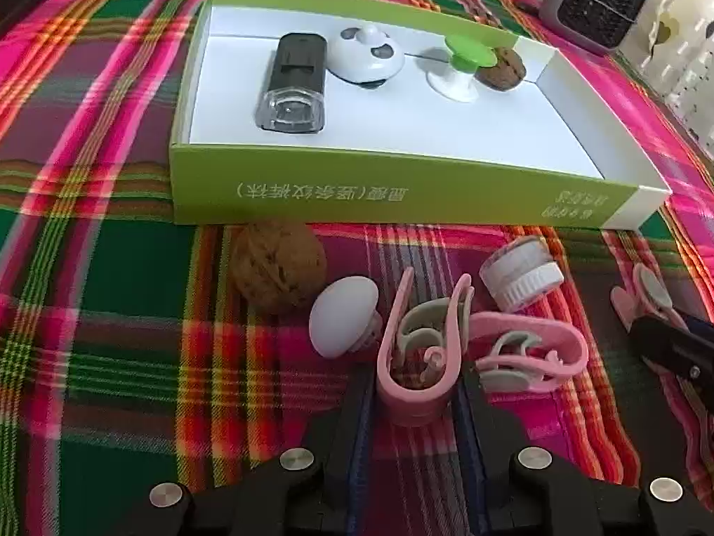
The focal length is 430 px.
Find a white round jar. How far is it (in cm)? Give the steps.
Pixel: (520, 274)
Edge pixels: (488, 292), (551, 256)
Size in pixels = √((551 - 488)² + (292 - 256)²) = 73 px
Real size ≈ 2.7 cm
Depth = focal length · real size / size in pixels = 430 · 2.7 / 73 = 15.9 cm
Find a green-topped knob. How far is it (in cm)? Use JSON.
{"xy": [462, 64], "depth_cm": 22.9}
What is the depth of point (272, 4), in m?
0.201
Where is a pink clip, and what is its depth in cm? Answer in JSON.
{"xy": [422, 351], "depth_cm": 12.1}
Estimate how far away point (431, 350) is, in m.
0.118
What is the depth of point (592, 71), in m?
0.397
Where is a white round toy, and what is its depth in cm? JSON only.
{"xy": [366, 55], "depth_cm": 20.8}
